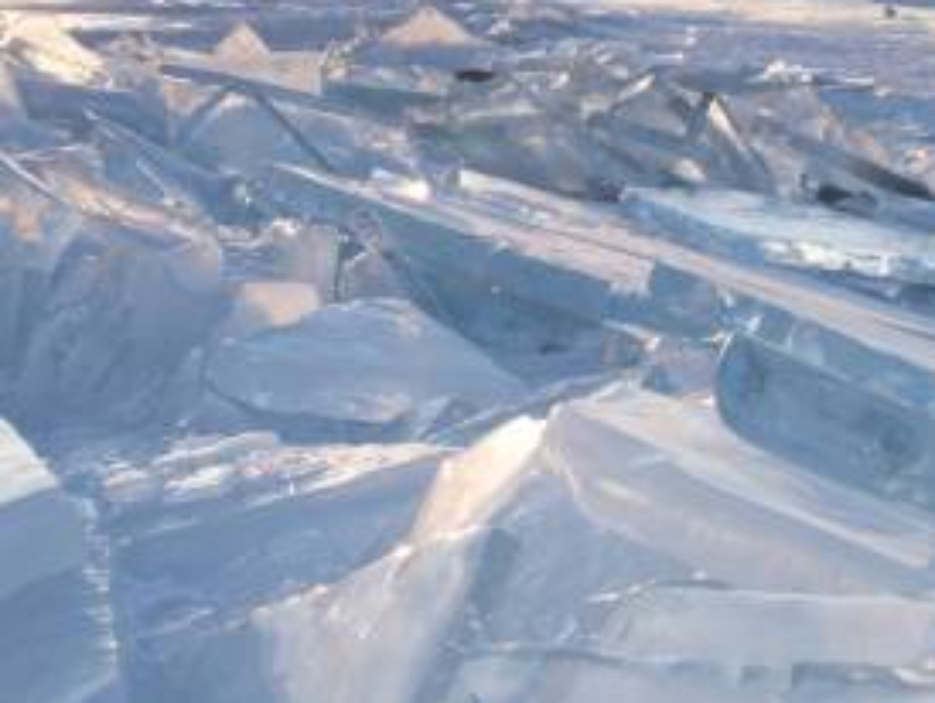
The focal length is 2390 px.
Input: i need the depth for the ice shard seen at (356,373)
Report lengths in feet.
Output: 12.6
